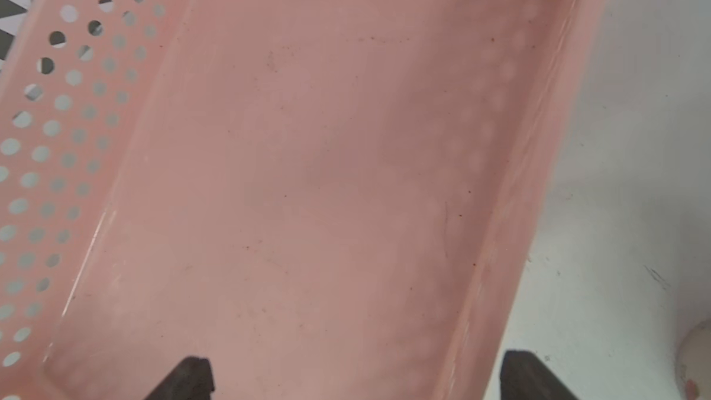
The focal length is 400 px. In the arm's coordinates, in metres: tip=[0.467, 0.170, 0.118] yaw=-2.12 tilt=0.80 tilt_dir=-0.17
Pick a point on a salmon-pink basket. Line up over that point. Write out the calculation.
Salmon-pink basket: pixel (255, 163)
Spot straight below the gripper: (416, 315)
Error right in the image: about -0.088 m
Error up in the image: about 0.073 m
Image right, in the arm's axes = (cos(yaw), sin(yaw)) = (cos(-2.12), sin(-2.12)) = (-0.522, -0.853)
Image up, in the arm's axes = (-sin(yaw), cos(yaw)) = (0.853, -0.522)
Move = error right * image right + error up * image up = -0.088 * (-0.522, -0.853) + 0.073 * (0.853, -0.522) = (0.108, 0.037) m
Target = tip + move = (0.467, 0.170) + (0.108, 0.037) = (0.575, 0.207) m
Distance to move = sqrt(0.108^2 + 0.037^2) = 0.114 m
Lined up already (within 0.02 m)? 0.114 >= 0.02, so no
